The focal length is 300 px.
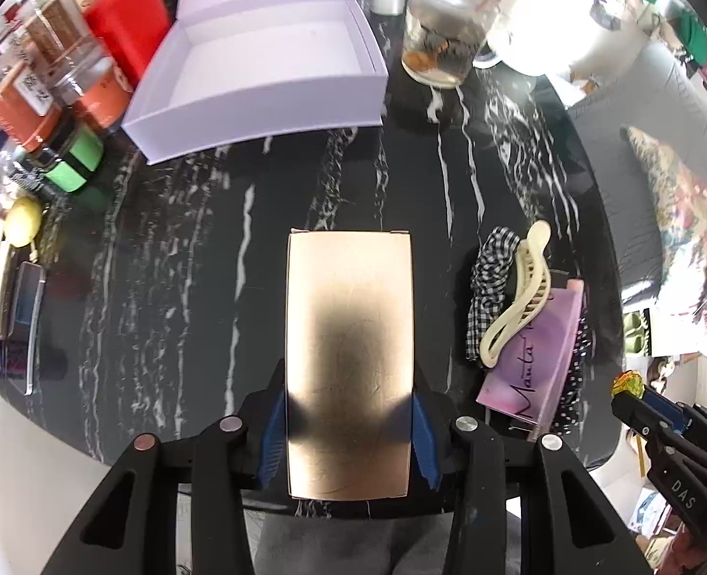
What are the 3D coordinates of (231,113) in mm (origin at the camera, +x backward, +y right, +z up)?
(-193, -96, 139)

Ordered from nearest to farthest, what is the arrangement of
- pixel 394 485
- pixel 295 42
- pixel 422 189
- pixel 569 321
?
pixel 394 485 → pixel 569 321 → pixel 422 189 → pixel 295 42

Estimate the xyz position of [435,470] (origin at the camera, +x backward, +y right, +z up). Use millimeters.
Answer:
(-65, 22, -48)

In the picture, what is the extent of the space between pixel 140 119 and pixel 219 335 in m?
0.187

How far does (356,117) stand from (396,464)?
0.813 ft

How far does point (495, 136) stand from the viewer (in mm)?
245

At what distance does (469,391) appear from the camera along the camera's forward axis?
190mm

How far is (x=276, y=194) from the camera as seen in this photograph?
0.215m

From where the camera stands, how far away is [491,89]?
264 mm

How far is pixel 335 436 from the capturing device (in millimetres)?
94

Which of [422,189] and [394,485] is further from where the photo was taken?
[422,189]

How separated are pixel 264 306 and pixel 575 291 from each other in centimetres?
21.1

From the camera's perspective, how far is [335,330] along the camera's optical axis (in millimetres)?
100

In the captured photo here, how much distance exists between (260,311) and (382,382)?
0.122m

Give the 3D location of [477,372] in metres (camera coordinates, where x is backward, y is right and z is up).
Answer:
(-0.194, 0.089, -0.060)

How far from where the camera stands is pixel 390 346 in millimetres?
100

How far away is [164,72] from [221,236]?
0.222m

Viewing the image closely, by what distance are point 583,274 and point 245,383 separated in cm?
30.0

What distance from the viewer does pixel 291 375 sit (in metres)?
0.097

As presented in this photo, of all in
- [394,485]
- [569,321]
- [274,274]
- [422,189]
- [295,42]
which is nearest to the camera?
[394,485]

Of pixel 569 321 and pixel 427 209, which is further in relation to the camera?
pixel 427 209

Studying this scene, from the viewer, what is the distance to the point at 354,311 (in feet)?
0.333
